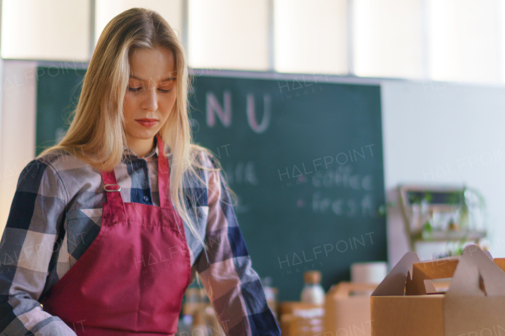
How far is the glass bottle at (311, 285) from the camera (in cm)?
260.9
